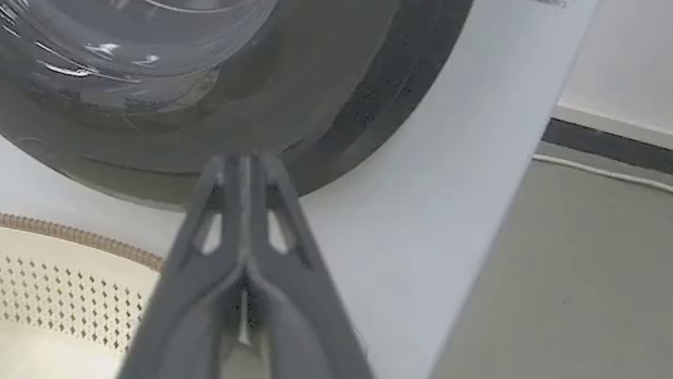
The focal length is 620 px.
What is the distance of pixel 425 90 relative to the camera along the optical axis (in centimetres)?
32.6

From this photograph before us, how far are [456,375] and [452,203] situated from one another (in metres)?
0.32

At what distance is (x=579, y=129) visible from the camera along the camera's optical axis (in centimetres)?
97.1

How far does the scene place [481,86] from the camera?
0.37 metres

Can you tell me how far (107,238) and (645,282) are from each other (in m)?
0.65

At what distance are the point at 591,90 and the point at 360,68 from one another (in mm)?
700

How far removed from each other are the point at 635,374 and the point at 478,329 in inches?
6.48

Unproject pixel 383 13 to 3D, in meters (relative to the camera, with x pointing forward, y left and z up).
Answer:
(0.309, -0.022, 0.088)

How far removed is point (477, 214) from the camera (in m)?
0.43

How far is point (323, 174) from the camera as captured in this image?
382 mm

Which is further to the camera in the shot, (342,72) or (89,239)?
(89,239)

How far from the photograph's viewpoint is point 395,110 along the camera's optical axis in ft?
1.10

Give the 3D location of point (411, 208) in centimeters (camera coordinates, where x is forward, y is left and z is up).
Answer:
(44.9, -5.0, -1.2)

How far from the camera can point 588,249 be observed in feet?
2.82

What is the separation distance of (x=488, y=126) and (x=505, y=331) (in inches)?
16.47

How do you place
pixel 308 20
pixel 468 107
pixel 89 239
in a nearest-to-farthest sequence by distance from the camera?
1. pixel 308 20
2. pixel 468 107
3. pixel 89 239

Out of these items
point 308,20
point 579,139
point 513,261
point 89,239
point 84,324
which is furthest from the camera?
point 579,139

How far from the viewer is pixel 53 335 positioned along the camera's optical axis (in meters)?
0.62

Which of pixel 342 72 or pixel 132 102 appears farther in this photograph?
pixel 132 102

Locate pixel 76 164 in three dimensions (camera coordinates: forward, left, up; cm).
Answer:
(47.0, 20.9, 1.9)

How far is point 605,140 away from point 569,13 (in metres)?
0.69

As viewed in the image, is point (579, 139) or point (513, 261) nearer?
point (513, 261)

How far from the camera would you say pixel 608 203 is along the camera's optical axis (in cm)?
92.9
